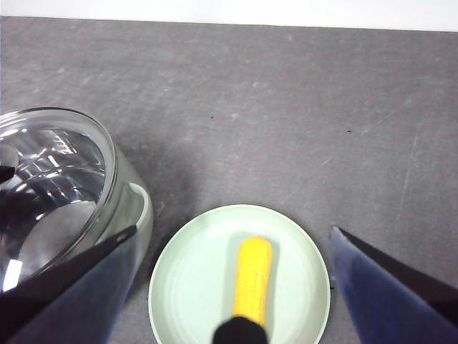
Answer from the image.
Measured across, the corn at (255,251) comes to 1.4 inches.
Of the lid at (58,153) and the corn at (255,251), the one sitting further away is the lid.
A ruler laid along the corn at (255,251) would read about 3.5 inches.
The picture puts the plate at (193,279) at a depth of 15.3 inches.
